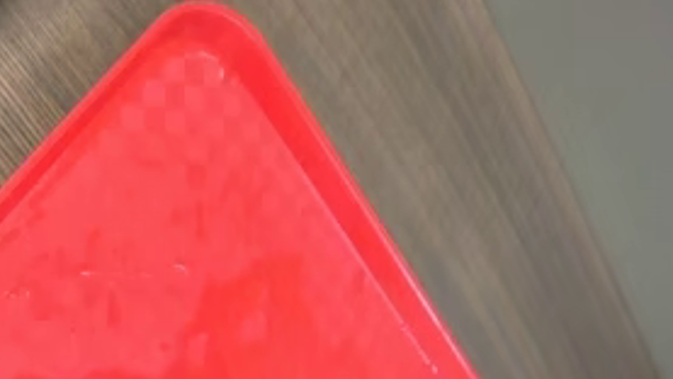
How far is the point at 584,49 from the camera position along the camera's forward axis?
0.597 meters

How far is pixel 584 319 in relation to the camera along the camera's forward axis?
69.5 cm

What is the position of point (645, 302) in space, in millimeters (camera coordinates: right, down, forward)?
(267, 101, 758)

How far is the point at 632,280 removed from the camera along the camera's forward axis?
74.5 centimetres

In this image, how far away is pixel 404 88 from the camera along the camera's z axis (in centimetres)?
51.3

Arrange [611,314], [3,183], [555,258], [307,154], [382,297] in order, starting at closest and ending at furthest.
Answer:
[3,183] → [307,154] → [382,297] → [555,258] → [611,314]

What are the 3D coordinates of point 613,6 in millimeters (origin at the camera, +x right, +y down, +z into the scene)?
(177, -120, 564)

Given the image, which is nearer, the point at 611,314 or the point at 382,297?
the point at 382,297

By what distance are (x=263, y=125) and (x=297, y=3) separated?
0.254ft

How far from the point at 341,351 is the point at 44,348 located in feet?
0.617

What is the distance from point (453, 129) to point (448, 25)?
0.232 feet

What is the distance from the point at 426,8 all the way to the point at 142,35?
252 millimetres

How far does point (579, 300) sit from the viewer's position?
689mm

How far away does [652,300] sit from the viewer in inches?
29.63

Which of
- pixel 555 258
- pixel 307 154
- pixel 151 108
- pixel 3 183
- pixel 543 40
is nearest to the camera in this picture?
pixel 3 183

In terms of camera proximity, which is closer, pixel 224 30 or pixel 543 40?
pixel 224 30

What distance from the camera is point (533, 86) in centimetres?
63.7

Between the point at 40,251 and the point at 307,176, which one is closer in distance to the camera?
the point at 40,251

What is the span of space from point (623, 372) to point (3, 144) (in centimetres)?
61.8

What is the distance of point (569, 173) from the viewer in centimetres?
68.5

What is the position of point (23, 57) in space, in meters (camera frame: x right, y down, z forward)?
(-0.127, -0.054, 0.305)

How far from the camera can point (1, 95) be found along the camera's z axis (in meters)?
0.296

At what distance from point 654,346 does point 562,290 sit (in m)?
0.187
